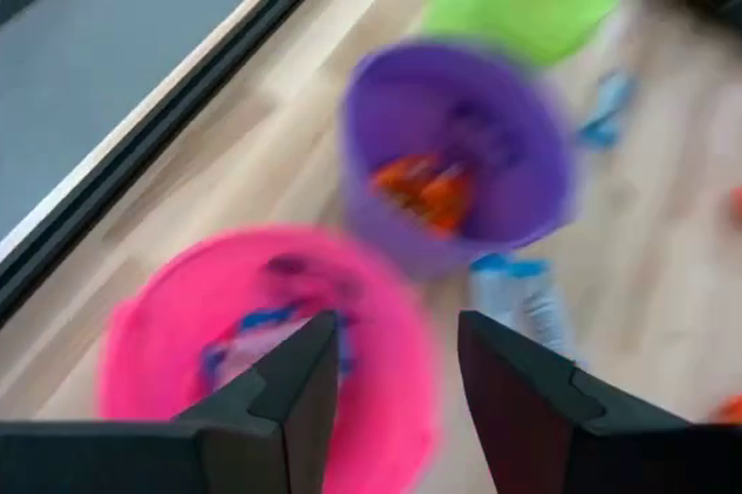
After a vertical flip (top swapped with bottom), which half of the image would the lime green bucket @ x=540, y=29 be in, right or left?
right
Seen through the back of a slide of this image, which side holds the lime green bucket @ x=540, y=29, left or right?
left
